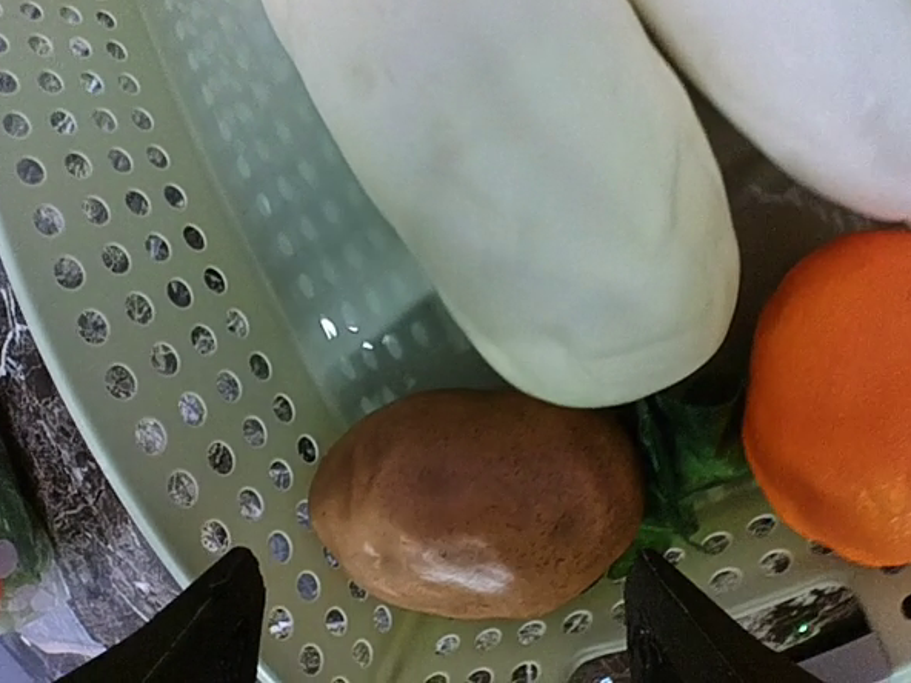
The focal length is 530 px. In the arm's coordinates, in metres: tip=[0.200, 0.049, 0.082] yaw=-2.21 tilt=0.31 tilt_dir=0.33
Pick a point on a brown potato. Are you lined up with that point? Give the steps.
Brown potato: at (480, 500)
Spot straight below the gripper: (465, 529)
Error right in the picture ≈ 0.003 m
Error up in the picture ≈ 0.006 m
Picture right, in the arm's axes = (cos(yaw), sin(yaw)) = (cos(-2.21), sin(-2.21)) = (-0.597, -0.803)
Picture up, in the arm's axes = (-sin(yaw), cos(yaw)) = (0.803, -0.597)
Move = error right × picture right + error up × picture up = 0.003 × (-0.597, -0.803) + 0.006 × (0.803, -0.597) = (0.003, -0.006) m
Goal = tip + move = (0.200, 0.049) + (0.003, -0.006) = (0.203, 0.043) m
Distance to move = √(0.003² + (-0.006)²) = 0.007 m
Lined up (within 0.02 m)? 0.007 < 0.02, so yes
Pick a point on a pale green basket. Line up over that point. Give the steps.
Pale green basket: at (105, 253)
Spot straight below the gripper: (465, 529)
Error right in the picture ≈ -0.097 m
Error up in the picture ≈ 0.060 m
Picture right, in the arm's axes = (cos(yaw), sin(yaw)) = (cos(-2.21), sin(-2.21)) = (-0.597, -0.803)
Picture up, in the arm's axes = (-sin(yaw), cos(yaw)) = (0.803, -0.597)
Move = error right × picture right + error up × picture up = -0.097 × (-0.597, -0.803) + 0.060 × (0.803, -0.597) = (0.106, 0.042) m
Goal = tip + move = (0.200, 0.049) + (0.106, 0.042) = (0.306, 0.091) m
Distance to move = √(0.106² + 0.042²) = 0.114 m
Lined up before the move (within 0.02 m)? 0.114 ≥ 0.02, so no
